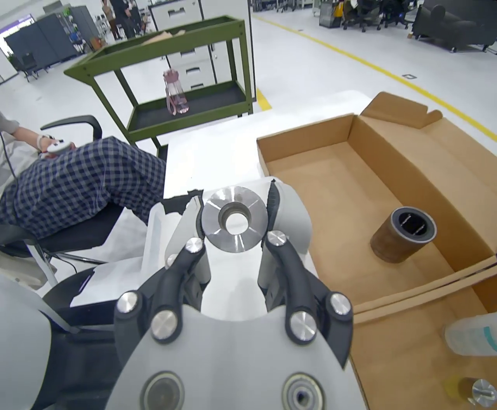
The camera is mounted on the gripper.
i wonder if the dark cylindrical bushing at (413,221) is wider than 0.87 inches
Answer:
Yes.
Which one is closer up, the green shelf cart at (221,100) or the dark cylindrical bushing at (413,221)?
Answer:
The dark cylindrical bushing.
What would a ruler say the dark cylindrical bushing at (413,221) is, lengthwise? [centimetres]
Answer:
8 centimetres.
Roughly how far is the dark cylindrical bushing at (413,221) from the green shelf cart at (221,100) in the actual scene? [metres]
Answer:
1.06 metres.
